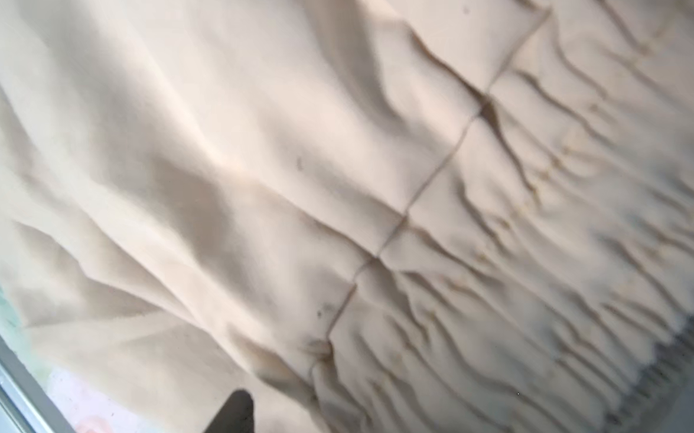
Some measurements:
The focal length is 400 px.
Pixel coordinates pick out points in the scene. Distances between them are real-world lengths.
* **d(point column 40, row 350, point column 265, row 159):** 161 mm
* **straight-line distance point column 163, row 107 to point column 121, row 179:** 28 mm
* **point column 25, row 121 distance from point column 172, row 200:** 73 mm
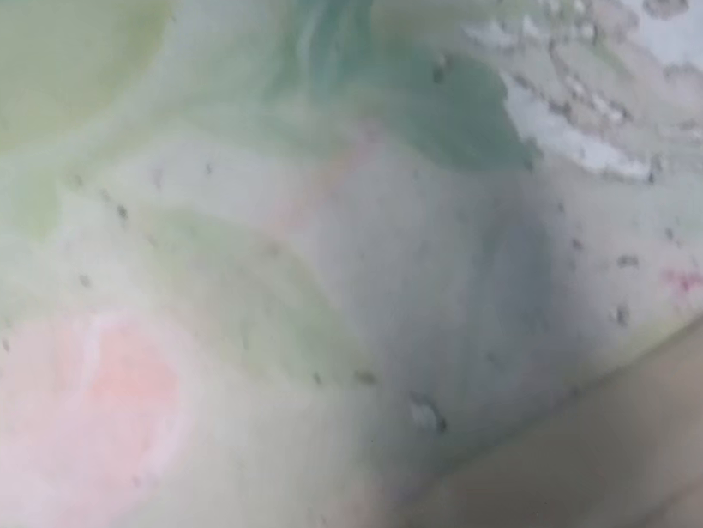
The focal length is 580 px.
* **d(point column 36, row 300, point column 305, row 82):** 59 mm
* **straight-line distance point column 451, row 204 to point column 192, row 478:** 66 mm
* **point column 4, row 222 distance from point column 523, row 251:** 92 mm
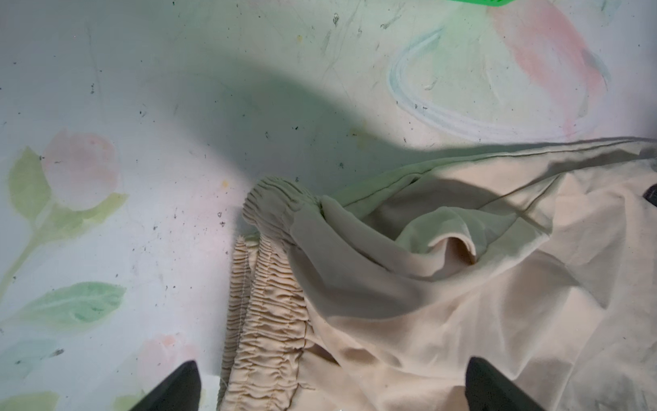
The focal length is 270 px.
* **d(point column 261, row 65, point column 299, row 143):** 59 mm
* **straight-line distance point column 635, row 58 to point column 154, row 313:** 565 mm
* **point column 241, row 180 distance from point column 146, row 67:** 89 mm
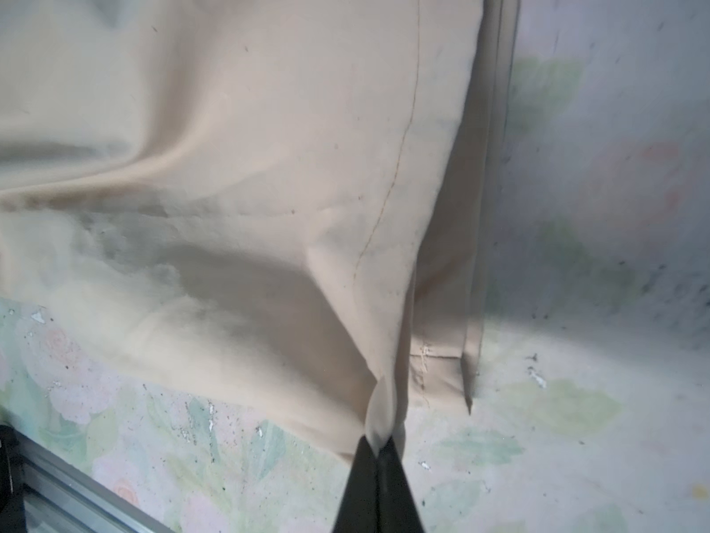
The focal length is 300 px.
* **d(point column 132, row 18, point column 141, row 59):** 19 mm
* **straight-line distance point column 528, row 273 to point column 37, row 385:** 401 mm
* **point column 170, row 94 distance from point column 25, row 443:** 354 mm
